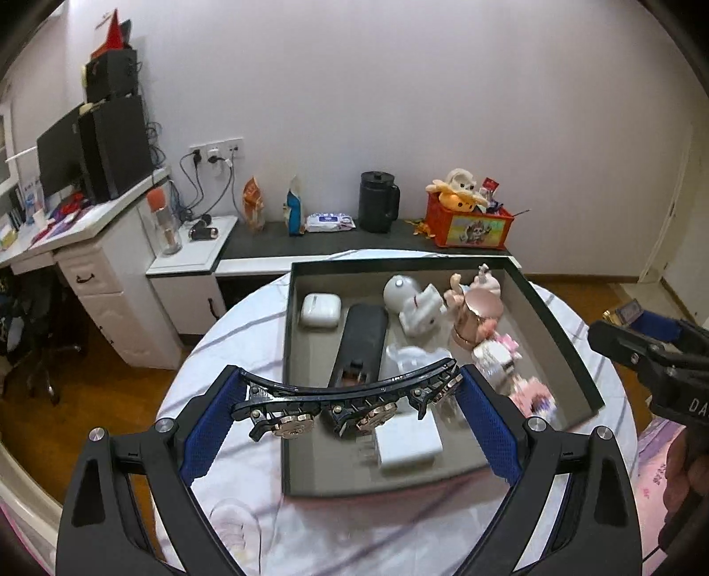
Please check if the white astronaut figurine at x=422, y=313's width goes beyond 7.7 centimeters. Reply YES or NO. NO.
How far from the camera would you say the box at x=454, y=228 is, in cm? 96.6 centimeters.
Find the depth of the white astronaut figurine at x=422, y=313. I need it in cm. 26.3 centimeters.
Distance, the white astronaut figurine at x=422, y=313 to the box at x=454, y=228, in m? 0.819 meters.
